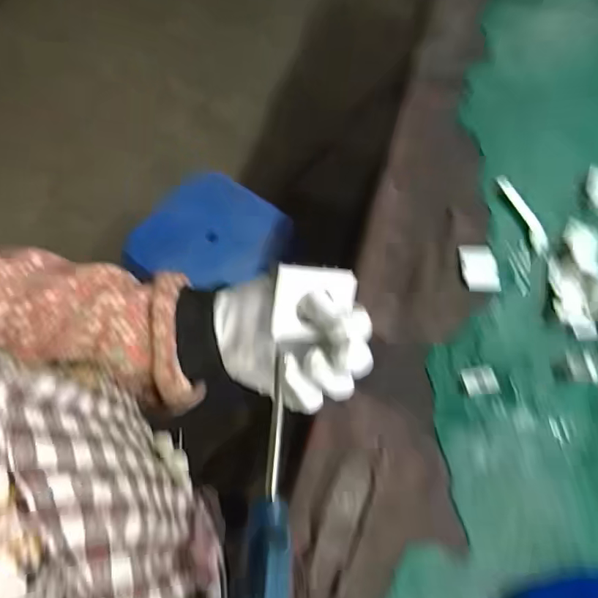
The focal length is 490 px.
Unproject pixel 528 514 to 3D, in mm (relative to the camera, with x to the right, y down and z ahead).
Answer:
(225, 212, 489)

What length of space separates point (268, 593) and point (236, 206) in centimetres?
85.9

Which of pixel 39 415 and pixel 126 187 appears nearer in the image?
pixel 39 415

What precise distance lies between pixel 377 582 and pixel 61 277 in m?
0.390

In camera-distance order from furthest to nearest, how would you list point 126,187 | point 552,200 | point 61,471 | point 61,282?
1. point 126,187
2. point 552,200
3. point 61,282
4. point 61,471

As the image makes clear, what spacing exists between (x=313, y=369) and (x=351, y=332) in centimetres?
3.7

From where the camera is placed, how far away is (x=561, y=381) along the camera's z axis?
537 millimetres

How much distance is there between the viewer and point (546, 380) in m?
0.539

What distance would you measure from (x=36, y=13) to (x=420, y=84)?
1.749 meters

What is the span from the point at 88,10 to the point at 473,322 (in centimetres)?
200.6

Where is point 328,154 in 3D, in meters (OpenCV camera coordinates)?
(0.104, -0.516, 1.742)

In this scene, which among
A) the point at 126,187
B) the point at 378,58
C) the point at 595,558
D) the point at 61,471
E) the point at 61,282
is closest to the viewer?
the point at 61,471

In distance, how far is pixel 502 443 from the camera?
518 millimetres

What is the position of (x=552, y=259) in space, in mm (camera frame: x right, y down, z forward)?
(306, -48, 590)

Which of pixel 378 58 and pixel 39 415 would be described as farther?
pixel 378 58

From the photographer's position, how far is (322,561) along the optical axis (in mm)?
464

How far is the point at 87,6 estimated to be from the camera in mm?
1889

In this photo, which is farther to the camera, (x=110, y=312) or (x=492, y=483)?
(x=492, y=483)

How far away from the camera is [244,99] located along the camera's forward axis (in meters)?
1.778

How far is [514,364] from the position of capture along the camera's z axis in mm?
548

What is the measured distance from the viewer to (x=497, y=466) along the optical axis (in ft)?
1.671

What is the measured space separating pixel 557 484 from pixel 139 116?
175.3 centimetres

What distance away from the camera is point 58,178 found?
1.746 m
